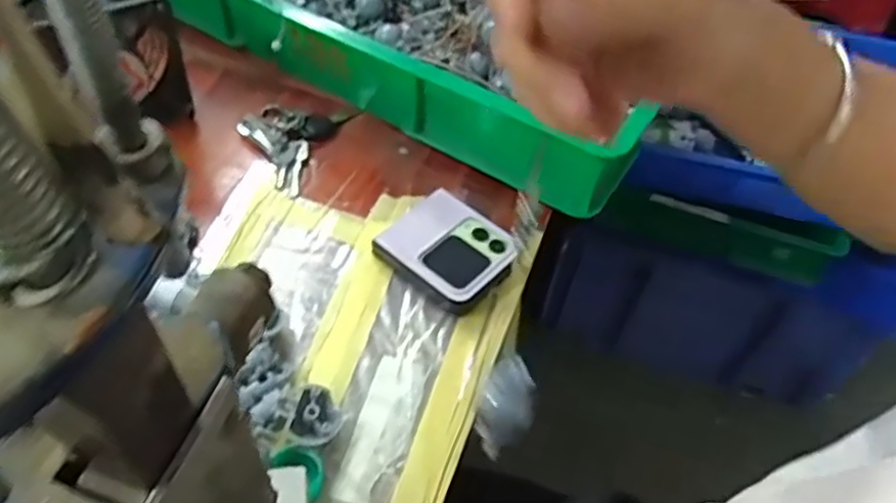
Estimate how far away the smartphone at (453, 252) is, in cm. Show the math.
Edges: (405, 213), (495, 285)
Real span across the view ≈ 8.4 cm
Span in pixels = √((495 − 405)² + (285 − 213)²) = 115 px
Focal length ≈ 680 px
Depth = focal length × real span / span in pixels = 680 × 8.4 / 115 = 49.7 cm
